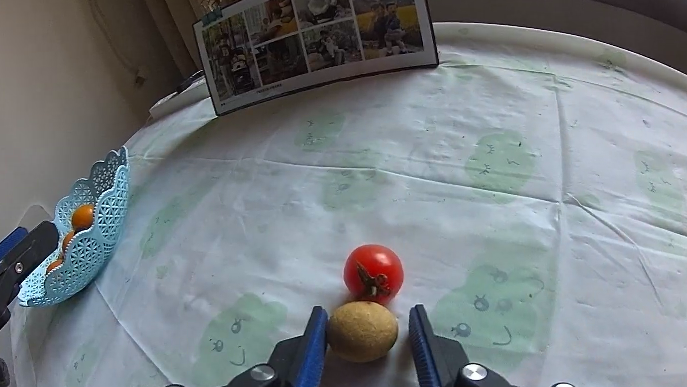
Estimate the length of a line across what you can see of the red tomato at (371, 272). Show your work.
Actual span ~ 2.5 cm
Edges: (344, 267), (402, 279)
Span in pixels = sqrt((402 - 344)**2 + (279 - 267)**2) = 59 px
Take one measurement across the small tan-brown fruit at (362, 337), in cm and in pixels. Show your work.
Actual span ~ 2.4 cm
Edges: (362, 301), (362, 362)
Span in pixels = 362 - 301 = 61 px
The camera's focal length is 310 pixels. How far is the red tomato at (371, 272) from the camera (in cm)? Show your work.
Distance = focal length * actual span / span in pixels = 310 * 2.5 / 59 = 13.1 cm
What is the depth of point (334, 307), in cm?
14.2
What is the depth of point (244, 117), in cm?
32.5
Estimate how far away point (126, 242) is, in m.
0.23
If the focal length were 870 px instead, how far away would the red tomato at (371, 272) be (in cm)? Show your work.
Distance = focal length * actual span / span in pixels = 870 * 2.5 / 59 = 36.9 cm
